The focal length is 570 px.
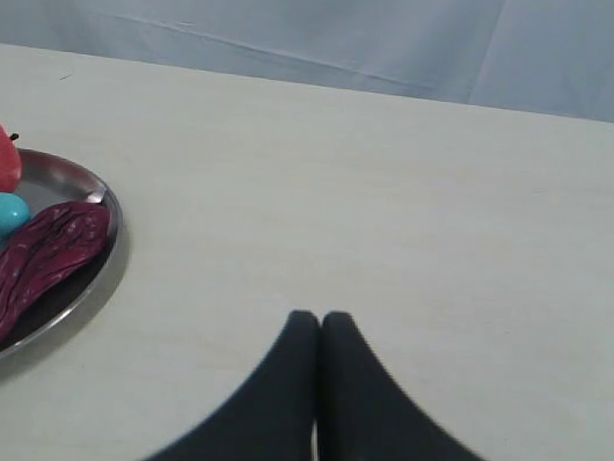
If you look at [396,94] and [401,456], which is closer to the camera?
[401,456]

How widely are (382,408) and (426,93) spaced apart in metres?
0.99

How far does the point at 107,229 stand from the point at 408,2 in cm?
72.0

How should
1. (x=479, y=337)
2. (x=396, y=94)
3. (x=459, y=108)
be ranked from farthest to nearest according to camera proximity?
(x=396, y=94) → (x=459, y=108) → (x=479, y=337)

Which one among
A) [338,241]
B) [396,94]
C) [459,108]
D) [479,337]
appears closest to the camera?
[479,337]

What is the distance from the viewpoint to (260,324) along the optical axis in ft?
1.18

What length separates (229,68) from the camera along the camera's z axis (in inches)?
41.43

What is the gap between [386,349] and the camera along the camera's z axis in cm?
35.0

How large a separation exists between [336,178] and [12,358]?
0.29 m

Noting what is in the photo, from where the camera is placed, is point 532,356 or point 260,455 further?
point 532,356

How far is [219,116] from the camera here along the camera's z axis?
0.59m

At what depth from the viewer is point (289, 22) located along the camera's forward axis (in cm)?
98.6

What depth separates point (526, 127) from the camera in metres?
0.61

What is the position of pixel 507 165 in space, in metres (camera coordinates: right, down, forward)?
(0.191, -0.063, 0.544)

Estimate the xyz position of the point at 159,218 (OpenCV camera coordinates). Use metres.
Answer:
(-0.114, -0.009, 0.441)

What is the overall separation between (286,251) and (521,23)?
0.69m

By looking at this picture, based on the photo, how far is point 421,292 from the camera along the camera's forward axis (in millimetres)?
392

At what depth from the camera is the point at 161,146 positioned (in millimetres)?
529

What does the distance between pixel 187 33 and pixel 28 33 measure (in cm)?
29.1

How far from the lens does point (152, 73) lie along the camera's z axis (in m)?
0.67

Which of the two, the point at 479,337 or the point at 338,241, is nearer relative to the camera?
the point at 479,337

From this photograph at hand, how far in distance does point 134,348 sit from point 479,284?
233 mm

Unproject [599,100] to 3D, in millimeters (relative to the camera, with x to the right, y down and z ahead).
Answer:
(486, -217, 951)
